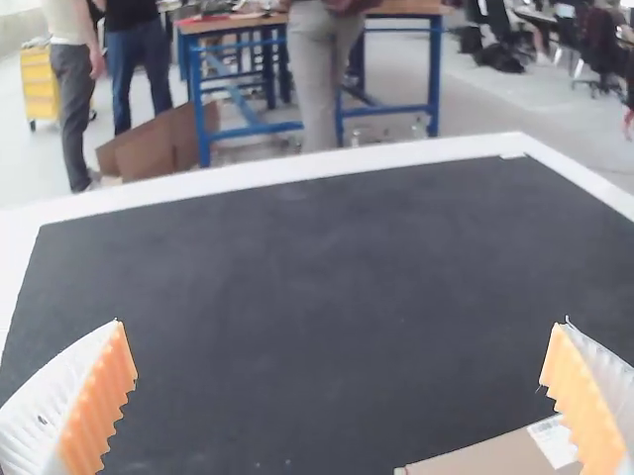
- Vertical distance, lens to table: 368 millimeters
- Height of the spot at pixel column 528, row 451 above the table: 91 millimeters
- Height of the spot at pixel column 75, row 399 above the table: 296 millimeters
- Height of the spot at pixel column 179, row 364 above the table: 0 millimeters
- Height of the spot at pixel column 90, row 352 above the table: 294 millimeters
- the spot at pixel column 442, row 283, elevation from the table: 0 millimeters
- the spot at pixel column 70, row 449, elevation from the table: 293 millimeters
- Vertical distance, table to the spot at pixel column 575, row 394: 288 millimeters
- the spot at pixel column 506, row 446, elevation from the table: 90 millimeters
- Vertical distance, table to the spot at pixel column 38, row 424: 297 millimeters
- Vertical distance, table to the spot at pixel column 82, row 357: 295 millimeters
